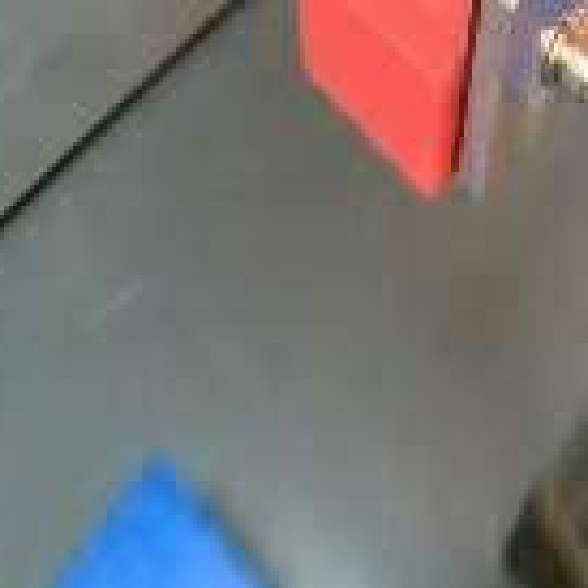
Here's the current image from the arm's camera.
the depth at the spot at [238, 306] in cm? 31.2 cm
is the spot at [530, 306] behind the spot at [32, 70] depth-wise no
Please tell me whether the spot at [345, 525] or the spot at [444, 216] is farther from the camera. the spot at [444, 216]
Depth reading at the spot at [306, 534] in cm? 27.2 cm
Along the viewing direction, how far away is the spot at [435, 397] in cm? 28.2 cm
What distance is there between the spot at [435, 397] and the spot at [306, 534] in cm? 6.7 cm
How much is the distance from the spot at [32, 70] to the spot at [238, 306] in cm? 13.7 cm
